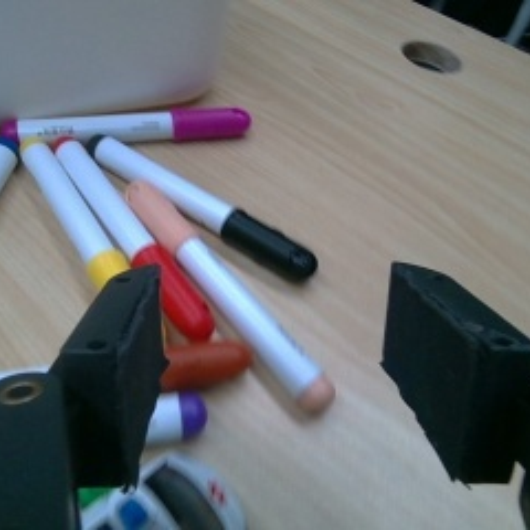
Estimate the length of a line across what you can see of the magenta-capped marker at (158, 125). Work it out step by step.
Real size ~ 13.4 cm
Edge pixels: (1, 131), (250, 122)
Size in pixels = sqrt((250 - 1)**2 + (131 - 122)**2) = 249 px
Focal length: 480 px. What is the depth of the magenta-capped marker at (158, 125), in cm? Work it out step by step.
Distance = focal length * real size / size in pixels = 480 * 13.4 / 249 = 25.8 cm
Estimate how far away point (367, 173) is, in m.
0.282
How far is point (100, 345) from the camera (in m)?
0.073
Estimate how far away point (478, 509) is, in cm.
17.3
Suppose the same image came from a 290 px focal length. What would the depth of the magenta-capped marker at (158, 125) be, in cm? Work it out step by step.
Distance = focal length * real size / size in pixels = 290 * 13.4 / 249 = 15.6 cm
